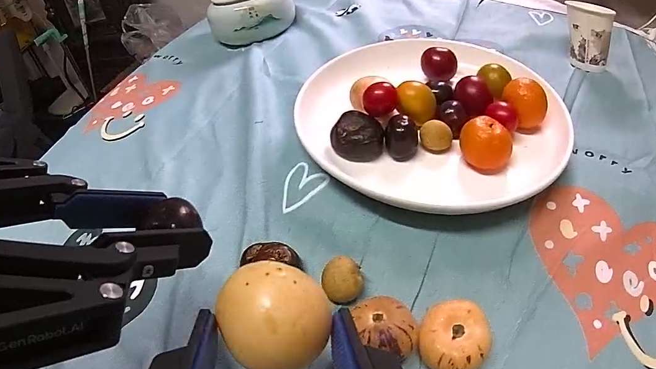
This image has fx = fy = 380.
[request] If the arm slides the smooth tan round fruit at (273, 312) to the left in the image, does that move it away from or toward the small red fruit at (380, 97)?
[reply] away from
[request] Trimming the image upward from its lower edge, which of the smooth tan round fruit at (273, 312) or the small red fruit at (380, 97) is the first to be trimmed off?
[reply] the smooth tan round fruit
[request] Which way, left or right, should you tell someone standing in front of the camera and facing it to turn so the white plate at (432, 184) is straight ahead?
[reply] left
